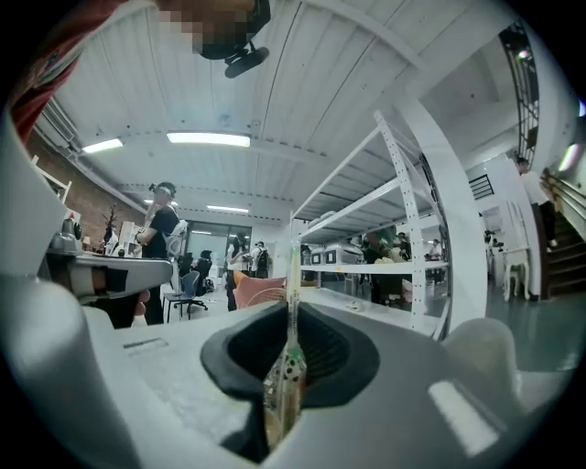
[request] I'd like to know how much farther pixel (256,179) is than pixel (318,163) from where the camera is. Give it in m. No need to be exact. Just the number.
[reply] 0.8
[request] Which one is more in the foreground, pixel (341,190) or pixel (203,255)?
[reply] pixel (341,190)
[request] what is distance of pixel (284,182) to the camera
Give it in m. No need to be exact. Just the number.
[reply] 3.1
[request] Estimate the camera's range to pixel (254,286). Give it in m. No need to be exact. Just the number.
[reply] 1.6
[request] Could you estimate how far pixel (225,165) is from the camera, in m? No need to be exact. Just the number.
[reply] 2.4
